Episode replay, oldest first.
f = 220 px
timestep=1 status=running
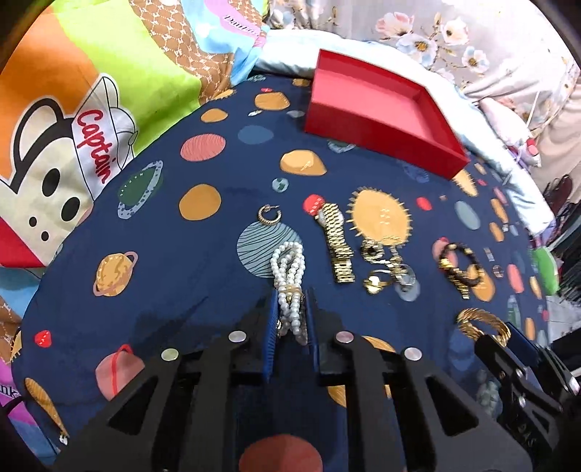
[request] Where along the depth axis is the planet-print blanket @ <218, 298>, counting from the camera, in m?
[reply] 0.13 m.
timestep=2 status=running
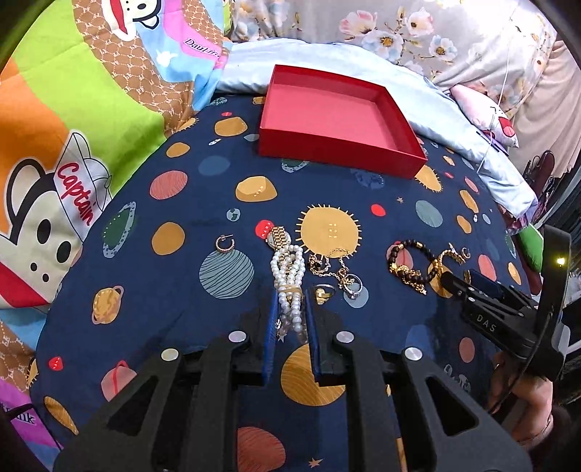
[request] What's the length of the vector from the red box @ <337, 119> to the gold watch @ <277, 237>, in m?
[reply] 0.27 m.
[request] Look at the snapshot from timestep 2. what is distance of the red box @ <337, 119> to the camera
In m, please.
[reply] 0.35 m.
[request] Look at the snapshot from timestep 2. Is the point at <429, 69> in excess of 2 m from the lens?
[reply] Nope.
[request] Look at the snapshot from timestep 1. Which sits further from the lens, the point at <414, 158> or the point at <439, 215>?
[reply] The point at <414, 158>.
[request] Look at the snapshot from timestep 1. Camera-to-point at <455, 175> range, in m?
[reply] 0.26 m.
